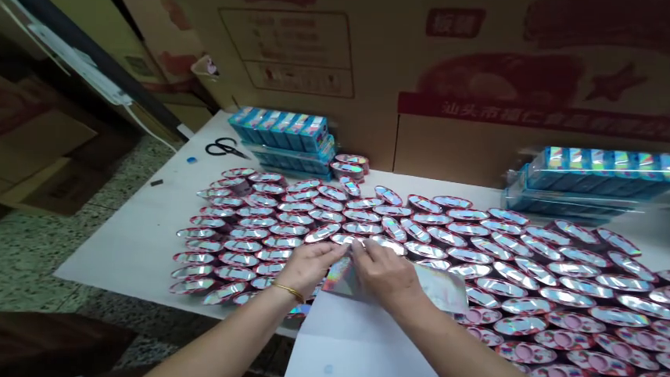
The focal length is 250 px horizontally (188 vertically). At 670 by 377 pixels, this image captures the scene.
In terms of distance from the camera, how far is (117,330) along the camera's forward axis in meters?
1.211

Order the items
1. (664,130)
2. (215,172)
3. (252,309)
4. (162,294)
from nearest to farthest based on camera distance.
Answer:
(252,309) < (664,130) < (162,294) < (215,172)

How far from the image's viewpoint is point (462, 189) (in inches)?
24.89

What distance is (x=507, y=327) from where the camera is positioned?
1.110 feet

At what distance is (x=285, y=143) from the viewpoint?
0.630 m

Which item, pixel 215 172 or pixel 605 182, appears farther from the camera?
pixel 215 172

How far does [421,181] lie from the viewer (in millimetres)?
681

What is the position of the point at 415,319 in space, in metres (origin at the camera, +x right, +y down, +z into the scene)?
(0.091, 0.196, 0.243)

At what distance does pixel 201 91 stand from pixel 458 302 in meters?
1.083

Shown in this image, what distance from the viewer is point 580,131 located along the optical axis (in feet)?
1.421

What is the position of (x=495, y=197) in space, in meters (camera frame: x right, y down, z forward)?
(0.418, 0.030, 0.599)

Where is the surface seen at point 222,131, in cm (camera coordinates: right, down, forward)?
(-37.1, -24.4, 95.1)

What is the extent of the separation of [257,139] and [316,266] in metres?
0.483

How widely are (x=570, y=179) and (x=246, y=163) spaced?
0.828 meters

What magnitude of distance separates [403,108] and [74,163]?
2.228 metres

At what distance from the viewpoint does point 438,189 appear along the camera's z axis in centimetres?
64.0

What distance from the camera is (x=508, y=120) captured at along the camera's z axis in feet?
1.516

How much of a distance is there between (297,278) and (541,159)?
1.697 ft

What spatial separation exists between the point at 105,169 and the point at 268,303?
2501 mm

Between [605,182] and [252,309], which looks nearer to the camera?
[252,309]

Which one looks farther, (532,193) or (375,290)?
(532,193)

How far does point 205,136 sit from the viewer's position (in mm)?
949

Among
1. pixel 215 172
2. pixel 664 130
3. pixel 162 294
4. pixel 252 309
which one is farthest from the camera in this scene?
pixel 215 172
